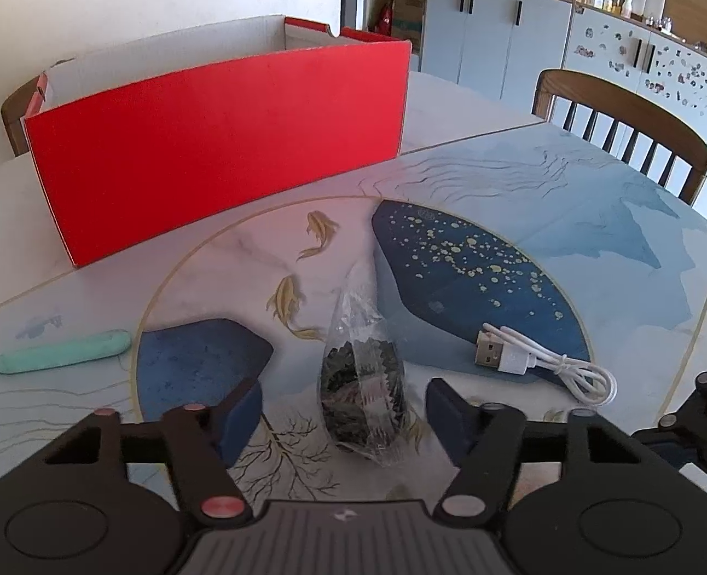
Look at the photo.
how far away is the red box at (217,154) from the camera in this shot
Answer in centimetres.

Seen from the camera, the red box at (217,154) lies at a depth of 24.4 cm.

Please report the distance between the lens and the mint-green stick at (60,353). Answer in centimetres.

Looking through the camera, the mint-green stick at (60,353) is about 17.6 cm away.

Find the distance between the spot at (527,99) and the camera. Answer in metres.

The spot at (527,99) has a depth from the camera of 1.919 m.

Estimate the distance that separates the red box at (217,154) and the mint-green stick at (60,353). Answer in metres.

In the real scene, the red box at (217,154) and the mint-green stick at (60,353) are separated by 0.155 m, point to point.

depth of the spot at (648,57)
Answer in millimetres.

The estimated depth of the spot at (648,57) from the camera is 1255 mm.

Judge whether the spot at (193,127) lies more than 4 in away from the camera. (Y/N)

Y

